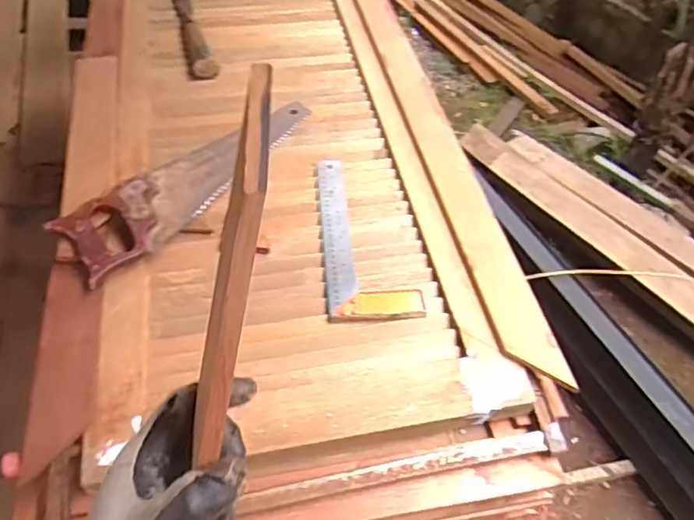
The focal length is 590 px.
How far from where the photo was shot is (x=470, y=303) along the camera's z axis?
0.755m

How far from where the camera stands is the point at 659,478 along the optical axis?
1.872m

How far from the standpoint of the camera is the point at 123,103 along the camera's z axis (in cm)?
97.9

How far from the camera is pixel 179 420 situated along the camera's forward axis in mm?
366

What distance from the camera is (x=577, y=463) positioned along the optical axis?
2.053 metres

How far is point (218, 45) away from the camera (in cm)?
110.4

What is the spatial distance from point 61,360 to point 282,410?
25.6 centimetres

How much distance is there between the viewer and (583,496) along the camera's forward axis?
6.419ft

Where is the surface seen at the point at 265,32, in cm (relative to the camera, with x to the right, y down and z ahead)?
(-16.1, -45.3, 117.4)

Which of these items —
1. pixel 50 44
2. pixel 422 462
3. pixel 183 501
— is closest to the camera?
pixel 183 501

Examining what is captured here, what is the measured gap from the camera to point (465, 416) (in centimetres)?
67.5

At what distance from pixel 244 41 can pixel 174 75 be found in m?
0.165

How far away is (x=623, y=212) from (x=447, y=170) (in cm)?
203.1

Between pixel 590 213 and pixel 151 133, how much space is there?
207.9 cm

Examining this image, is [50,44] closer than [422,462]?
No

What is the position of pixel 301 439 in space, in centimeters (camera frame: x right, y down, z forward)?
(-5.0, 19.4, 63.8)

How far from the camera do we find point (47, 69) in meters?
2.155

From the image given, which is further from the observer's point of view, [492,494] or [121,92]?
[121,92]

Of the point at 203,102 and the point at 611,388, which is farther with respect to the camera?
the point at 611,388

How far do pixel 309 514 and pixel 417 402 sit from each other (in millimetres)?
167

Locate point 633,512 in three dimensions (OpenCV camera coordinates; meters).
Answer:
(0.932, 0.822, 1.901)

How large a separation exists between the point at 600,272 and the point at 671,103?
2.750 ft

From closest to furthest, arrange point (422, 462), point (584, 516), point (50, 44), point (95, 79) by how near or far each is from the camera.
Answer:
point (422, 462)
point (95, 79)
point (584, 516)
point (50, 44)
